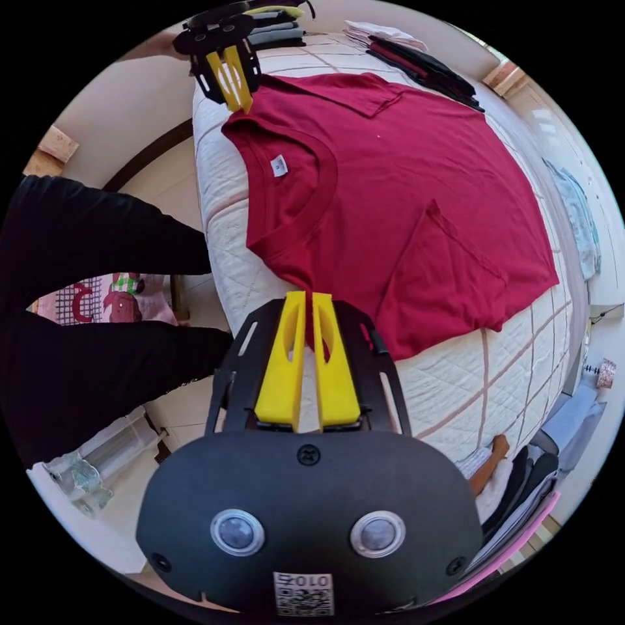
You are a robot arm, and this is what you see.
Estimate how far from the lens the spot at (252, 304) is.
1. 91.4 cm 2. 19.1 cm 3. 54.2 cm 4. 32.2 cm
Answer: 2.
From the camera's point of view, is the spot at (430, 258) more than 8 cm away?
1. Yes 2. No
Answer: 1.
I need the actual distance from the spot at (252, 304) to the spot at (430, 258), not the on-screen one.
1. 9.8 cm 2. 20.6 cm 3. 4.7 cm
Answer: 2.
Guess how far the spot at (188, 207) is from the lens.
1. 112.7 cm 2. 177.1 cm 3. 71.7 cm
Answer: 3.
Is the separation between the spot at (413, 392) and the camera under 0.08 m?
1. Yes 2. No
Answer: 2.
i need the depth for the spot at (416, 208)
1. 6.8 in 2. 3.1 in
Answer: 1.
